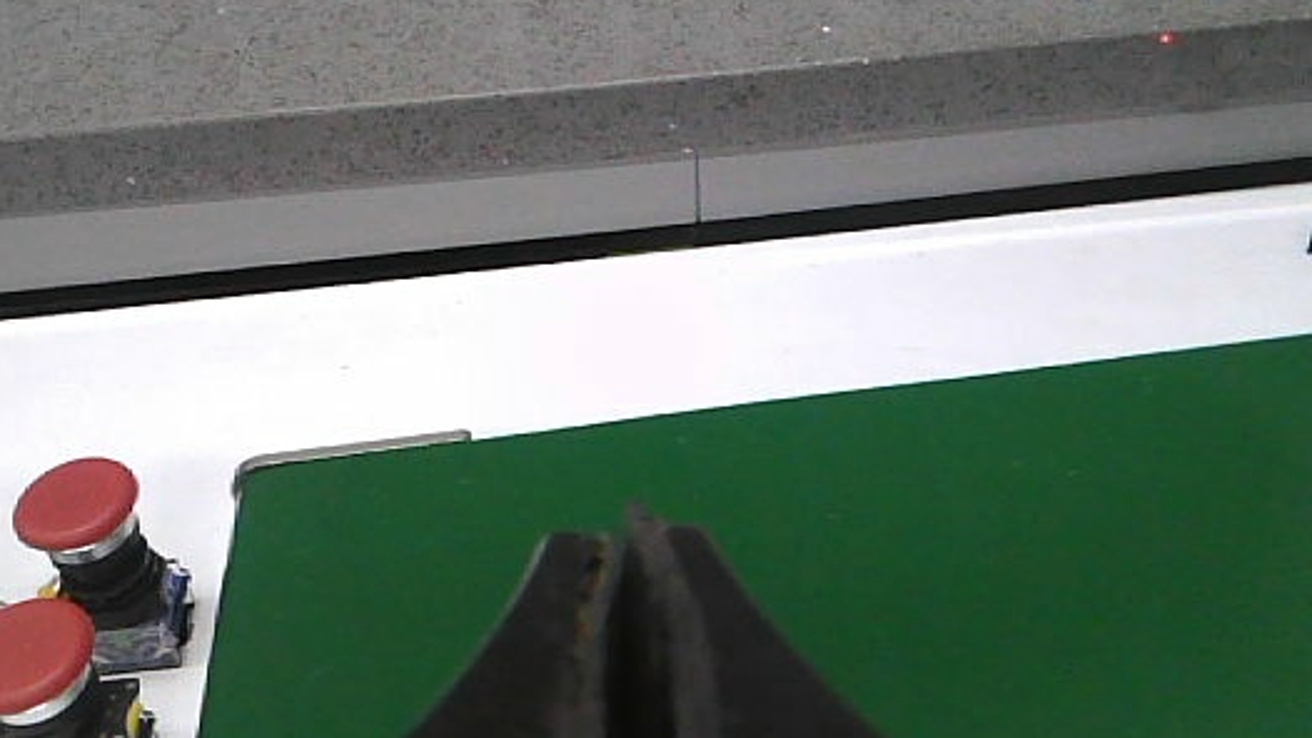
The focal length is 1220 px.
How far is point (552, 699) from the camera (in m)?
0.085
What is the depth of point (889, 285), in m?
0.571
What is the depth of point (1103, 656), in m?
0.333
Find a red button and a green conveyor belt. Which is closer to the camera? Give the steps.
Red button: at (78, 502), depth ≈ 39.2 cm
Green conveyor belt: at (1121, 569), depth ≈ 35.5 cm
Compare the depths: 35.5 < 39.2
Closer to the camera: green conveyor belt
